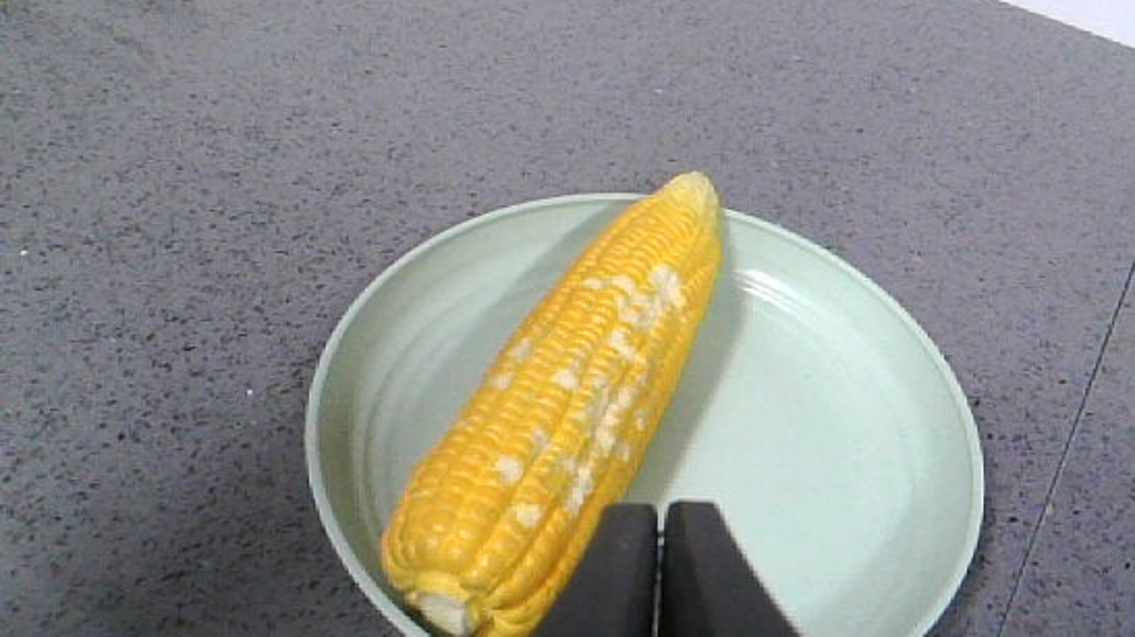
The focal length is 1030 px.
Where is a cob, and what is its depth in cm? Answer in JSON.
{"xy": [494, 519], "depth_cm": 24.7}
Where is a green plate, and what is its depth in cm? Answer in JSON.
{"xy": [818, 418], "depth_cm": 32.4}
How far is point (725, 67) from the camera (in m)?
0.479
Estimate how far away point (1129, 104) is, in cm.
50.3
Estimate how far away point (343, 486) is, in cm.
27.0
